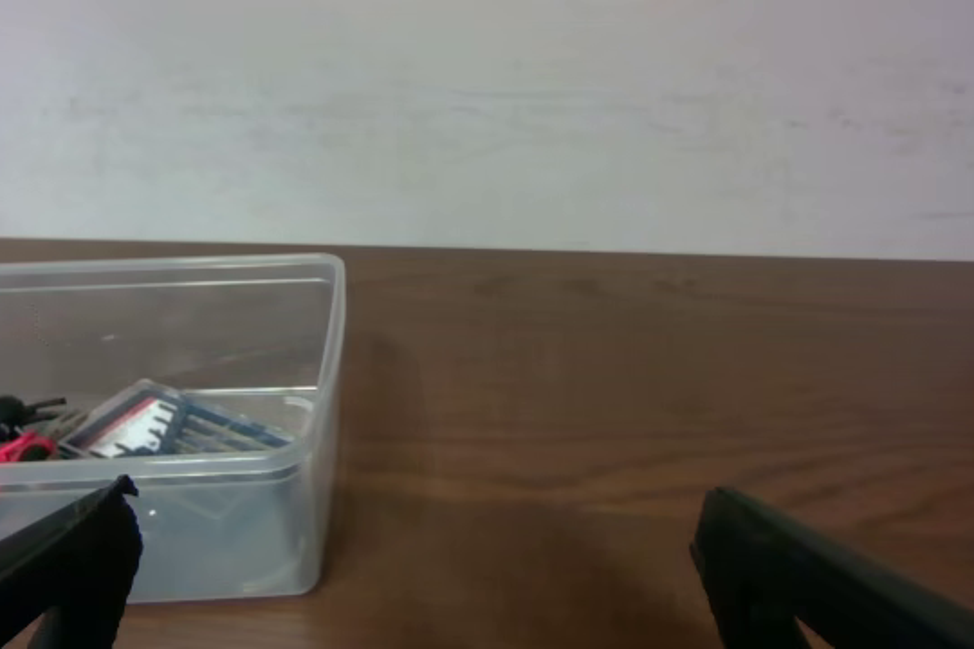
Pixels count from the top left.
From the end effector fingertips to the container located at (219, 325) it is thirty-two centimetres.
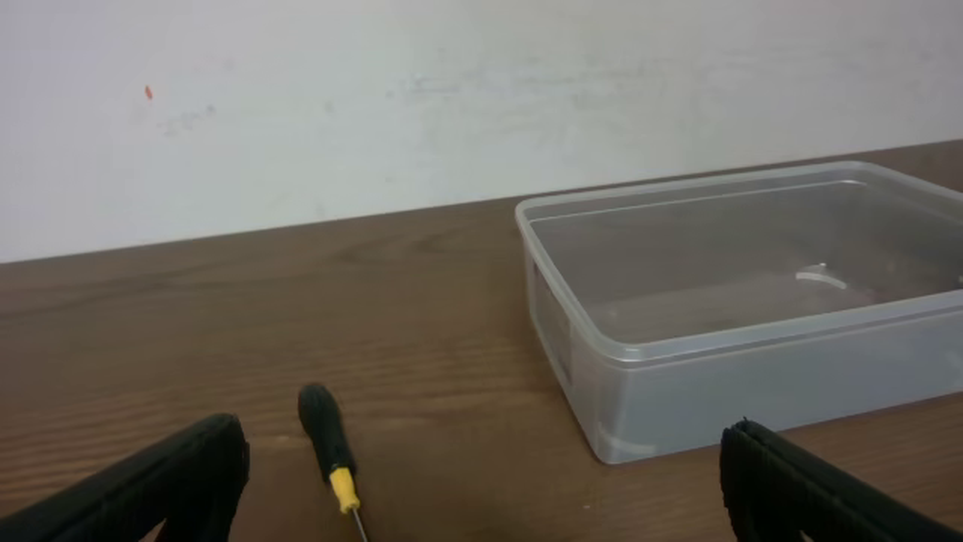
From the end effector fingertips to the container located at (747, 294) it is forty centimetres.
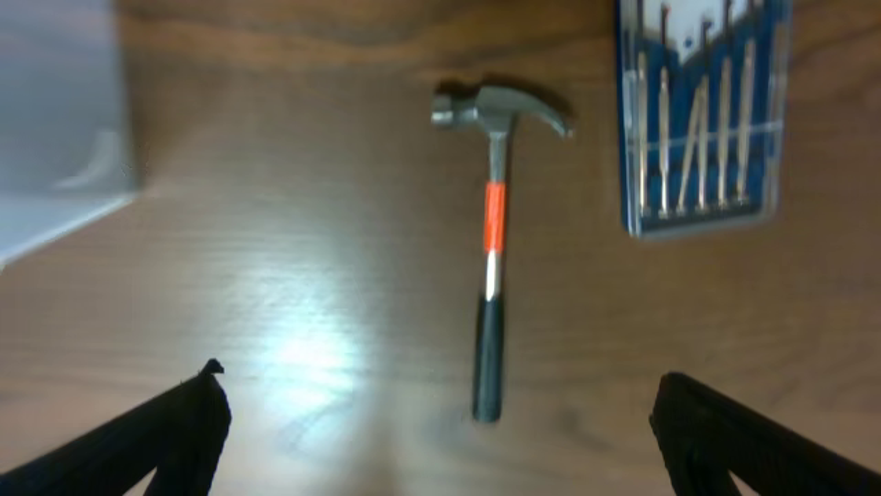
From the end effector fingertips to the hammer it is fourteen centimetres.
